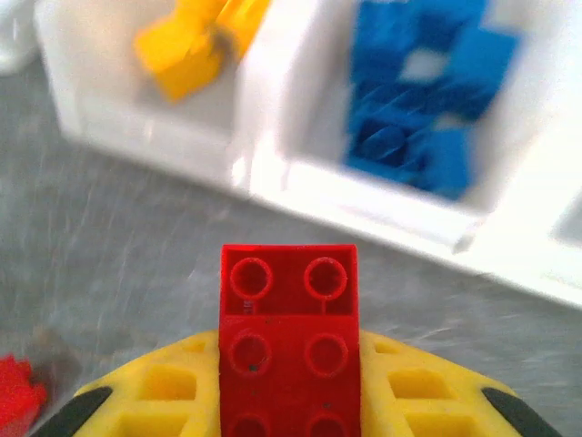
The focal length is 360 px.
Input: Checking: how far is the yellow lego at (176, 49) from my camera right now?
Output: About 8.3 inches
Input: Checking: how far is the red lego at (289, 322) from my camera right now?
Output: About 2.9 inches
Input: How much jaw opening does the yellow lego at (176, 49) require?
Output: About 1.7 inches
